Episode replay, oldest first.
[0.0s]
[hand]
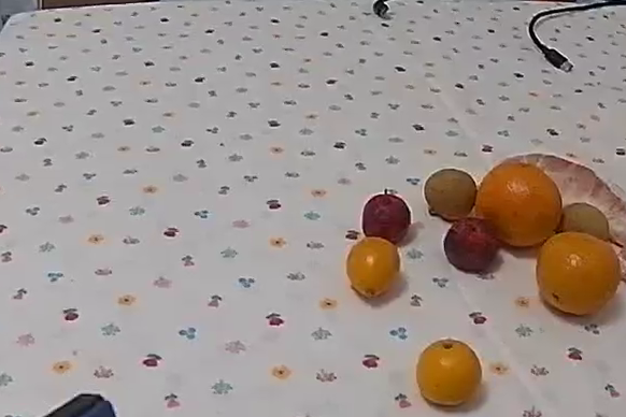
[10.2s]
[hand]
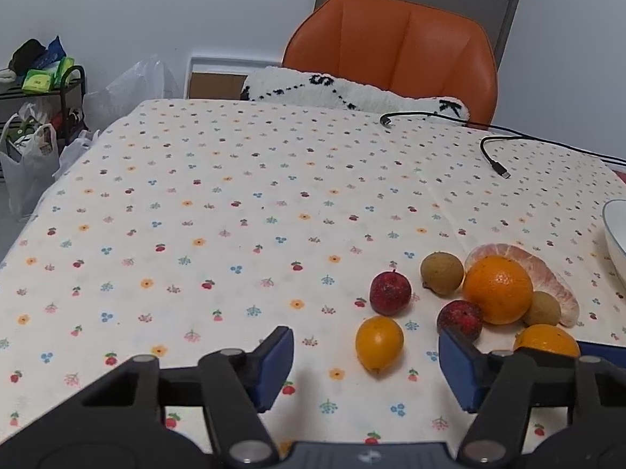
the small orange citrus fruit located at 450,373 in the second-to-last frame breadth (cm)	2.6
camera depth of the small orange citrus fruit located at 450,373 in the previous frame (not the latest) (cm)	30.0
